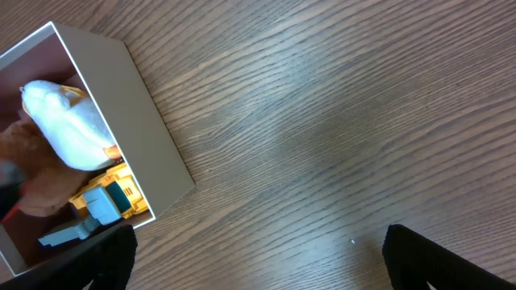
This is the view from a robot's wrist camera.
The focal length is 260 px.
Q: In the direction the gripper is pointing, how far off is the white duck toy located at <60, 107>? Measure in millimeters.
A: 177 millimeters
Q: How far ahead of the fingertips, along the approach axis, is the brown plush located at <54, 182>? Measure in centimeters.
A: 16.1 centimeters
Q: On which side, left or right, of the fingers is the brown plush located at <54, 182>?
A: left
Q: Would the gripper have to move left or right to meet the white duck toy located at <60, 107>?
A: left
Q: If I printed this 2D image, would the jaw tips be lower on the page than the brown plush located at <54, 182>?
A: yes
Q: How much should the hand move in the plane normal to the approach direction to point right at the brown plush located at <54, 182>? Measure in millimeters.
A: 215 millimeters left, 81 millimeters down
